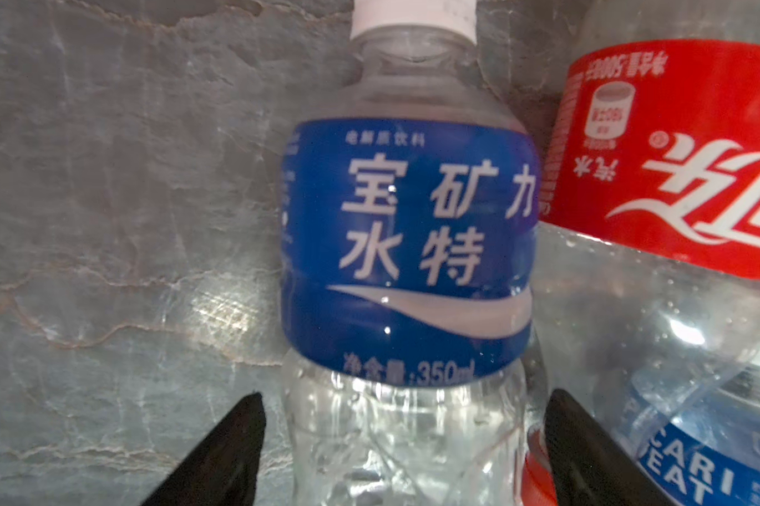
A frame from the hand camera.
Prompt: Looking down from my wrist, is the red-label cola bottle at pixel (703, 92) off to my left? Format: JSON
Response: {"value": false}

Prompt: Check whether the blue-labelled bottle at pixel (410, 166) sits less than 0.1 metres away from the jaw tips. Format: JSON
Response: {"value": true}

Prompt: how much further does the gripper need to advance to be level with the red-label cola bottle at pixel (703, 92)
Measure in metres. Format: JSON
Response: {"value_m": 0.020}

